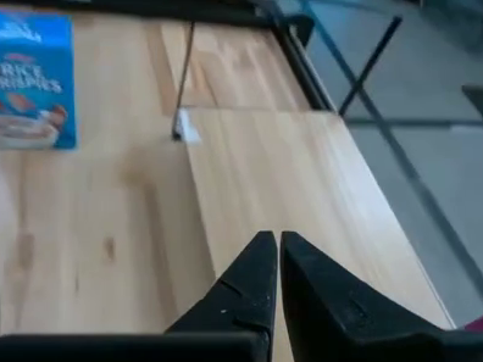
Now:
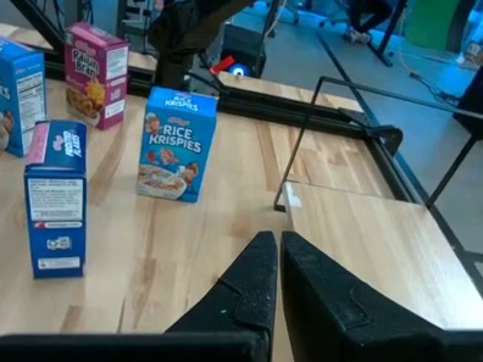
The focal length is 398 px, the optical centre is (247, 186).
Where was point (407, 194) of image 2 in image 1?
[320, 98]
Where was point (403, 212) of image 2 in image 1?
[313, 126]
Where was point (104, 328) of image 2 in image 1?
out of view
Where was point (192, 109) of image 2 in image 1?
[33, 39]
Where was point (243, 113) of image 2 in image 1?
[126, 11]
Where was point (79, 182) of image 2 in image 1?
out of view
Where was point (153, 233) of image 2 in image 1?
[24, 199]
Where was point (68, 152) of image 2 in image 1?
out of view
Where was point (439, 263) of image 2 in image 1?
[350, 182]
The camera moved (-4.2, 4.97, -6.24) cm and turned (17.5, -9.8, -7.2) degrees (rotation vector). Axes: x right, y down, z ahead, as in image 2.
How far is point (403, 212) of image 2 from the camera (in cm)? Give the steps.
Match in image 1: (313, 126)
Lens distortion: small
With the camera's turn undone = (313, 126) rotated by (-17.5, 9.8, 7.2) degrees = (386, 262)
Shift in y = 262 - 212 = 50 px
Pixels from centre = 262 - 186 = 76 px
Depth = (focal length × move down - pixels from centre × move ahead) / shift = (398 × 4.97 - 76 × (-6.24)) / 50 = (1978.06 - (-474.24)) / 50 = 2452.3 / 50 = 49.0 cm
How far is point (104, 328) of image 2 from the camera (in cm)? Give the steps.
Match in image 1: out of view, so can't triangulate
Depth ≈ 32.6 cm
